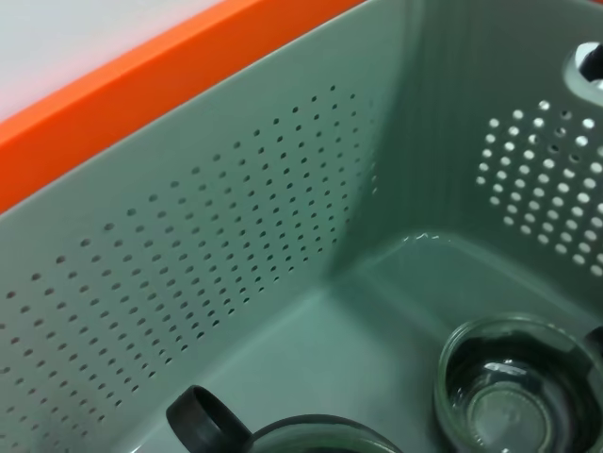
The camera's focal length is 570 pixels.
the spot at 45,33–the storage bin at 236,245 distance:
12.6 cm
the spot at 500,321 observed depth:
27.7 cm
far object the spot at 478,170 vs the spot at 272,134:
The spot at 478,170
